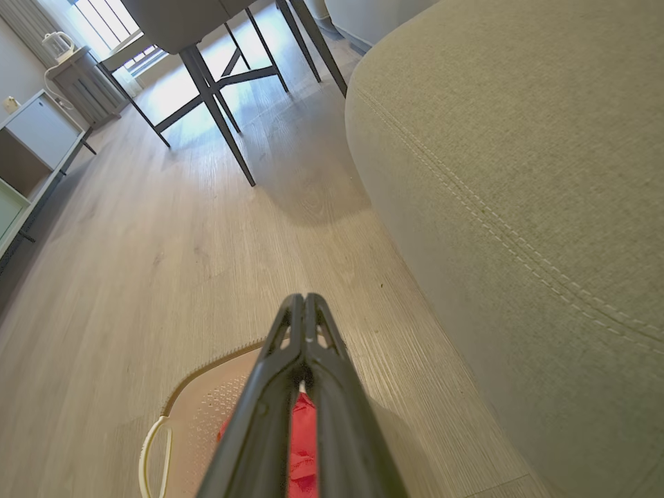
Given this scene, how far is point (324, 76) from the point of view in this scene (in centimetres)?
143.8

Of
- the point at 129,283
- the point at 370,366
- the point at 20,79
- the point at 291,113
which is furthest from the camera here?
the point at 20,79

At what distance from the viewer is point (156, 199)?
1400 mm

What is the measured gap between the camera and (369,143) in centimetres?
41.2

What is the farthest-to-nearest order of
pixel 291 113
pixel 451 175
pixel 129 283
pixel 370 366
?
pixel 291 113 > pixel 129 283 > pixel 370 366 > pixel 451 175

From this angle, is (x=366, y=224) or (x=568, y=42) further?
(x=366, y=224)

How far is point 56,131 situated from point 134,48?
4.501 feet

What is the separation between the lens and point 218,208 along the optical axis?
3.656ft

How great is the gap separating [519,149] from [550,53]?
0.09m

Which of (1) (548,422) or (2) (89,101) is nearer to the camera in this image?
(1) (548,422)

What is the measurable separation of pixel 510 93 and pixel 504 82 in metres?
0.01

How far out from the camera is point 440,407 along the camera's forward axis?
0.48 m

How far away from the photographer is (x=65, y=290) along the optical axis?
4.046 feet

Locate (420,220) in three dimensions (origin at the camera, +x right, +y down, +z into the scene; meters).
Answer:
(0.081, -0.027, 0.325)

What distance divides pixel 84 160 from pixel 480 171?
313.3cm

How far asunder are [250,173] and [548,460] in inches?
39.57

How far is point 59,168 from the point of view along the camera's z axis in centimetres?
196.9

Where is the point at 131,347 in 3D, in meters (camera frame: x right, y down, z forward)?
(-0.518, 0.256, 0.843)

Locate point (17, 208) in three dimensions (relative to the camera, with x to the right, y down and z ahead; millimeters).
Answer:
(-1605, -207, 1586)

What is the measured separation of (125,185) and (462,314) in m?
1.85

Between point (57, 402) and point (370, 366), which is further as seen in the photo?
point (57, 402)

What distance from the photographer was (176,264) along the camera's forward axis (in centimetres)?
100.3

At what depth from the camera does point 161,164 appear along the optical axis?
5.419 feet
